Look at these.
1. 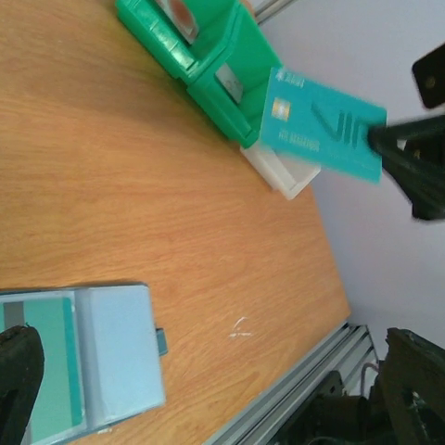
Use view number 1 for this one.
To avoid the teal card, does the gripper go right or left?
Left
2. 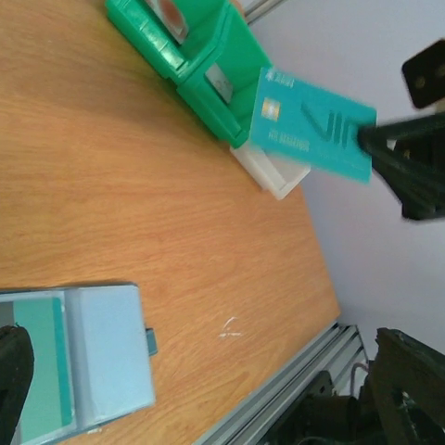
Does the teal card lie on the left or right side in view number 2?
Right
